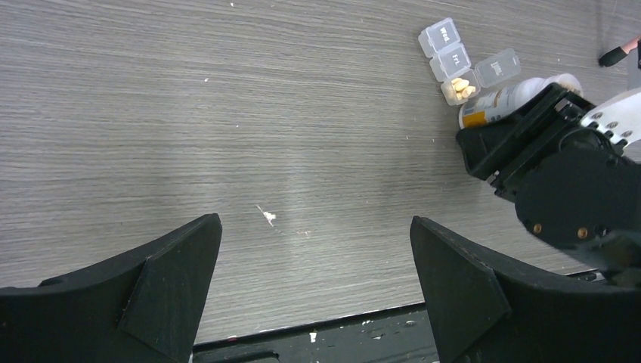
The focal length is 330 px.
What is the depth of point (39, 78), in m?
0.231
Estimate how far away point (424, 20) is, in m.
0.360
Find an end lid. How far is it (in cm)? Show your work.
Pixel: (497, 66)
Edge pixels: (491, 57), (502, 81)
Size in the image = sqrt((502 - 491)^2 + (81 - 57)^2) = 26 px
Physical size ≈ 2.8 cm
Depth = focal length * physical size / size in the image = 330 * 2.8 / 26 = 35.5 cm
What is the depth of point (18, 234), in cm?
22.3
